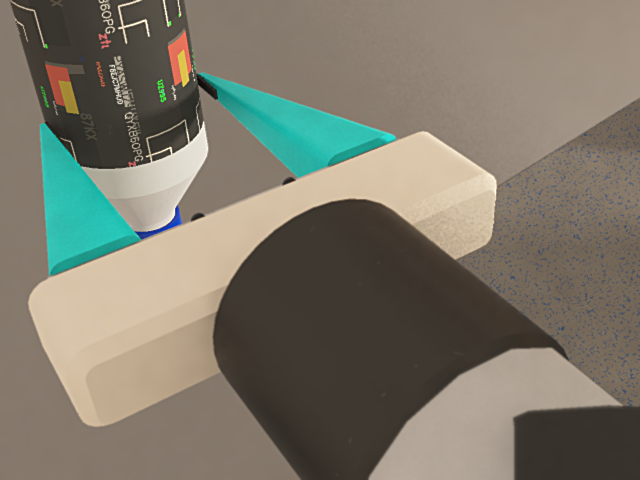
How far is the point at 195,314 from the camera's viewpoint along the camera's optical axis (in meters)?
0.235

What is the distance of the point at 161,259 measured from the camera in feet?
0.821

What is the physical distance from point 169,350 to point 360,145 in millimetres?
108

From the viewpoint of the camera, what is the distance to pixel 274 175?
1721mm

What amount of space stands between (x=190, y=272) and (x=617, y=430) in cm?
13.5

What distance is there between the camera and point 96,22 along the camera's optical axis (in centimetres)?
30.9

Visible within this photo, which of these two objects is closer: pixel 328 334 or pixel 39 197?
pixel 328 334

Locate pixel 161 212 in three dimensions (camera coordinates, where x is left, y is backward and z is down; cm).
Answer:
(7.2, -38.3, -1.2)

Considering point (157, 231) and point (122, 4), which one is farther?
point (157, 231)

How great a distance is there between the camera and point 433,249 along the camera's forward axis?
0.225 metres

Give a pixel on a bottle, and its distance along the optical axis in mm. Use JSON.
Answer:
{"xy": [120, 98], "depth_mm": 329}

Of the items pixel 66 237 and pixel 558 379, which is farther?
pixel 66 237

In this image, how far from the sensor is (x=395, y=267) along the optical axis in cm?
21.0

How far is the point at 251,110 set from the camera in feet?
1.108

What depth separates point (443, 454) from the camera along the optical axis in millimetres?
174

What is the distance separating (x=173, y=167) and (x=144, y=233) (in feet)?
0.159

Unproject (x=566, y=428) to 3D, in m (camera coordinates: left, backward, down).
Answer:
(-0.045, -0.154, 0.034)

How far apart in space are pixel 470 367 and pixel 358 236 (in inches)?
2.02
